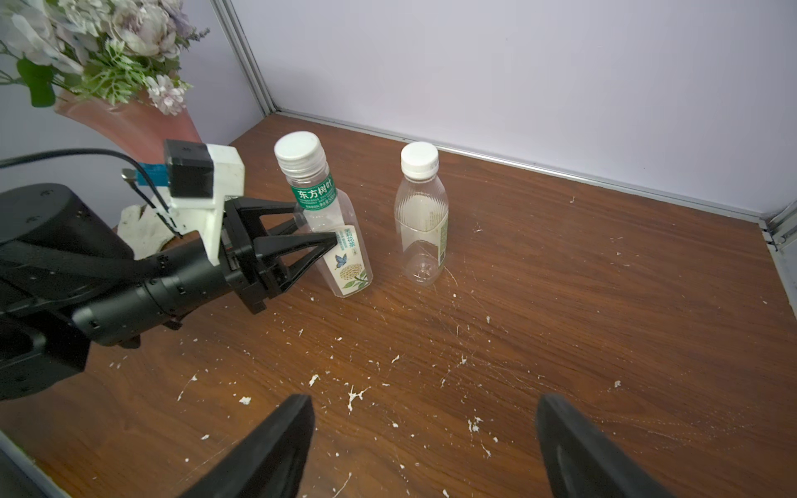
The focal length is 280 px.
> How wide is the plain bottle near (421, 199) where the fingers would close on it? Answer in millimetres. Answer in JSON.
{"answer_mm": 67}
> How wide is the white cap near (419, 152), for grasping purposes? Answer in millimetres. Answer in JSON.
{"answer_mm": 40}
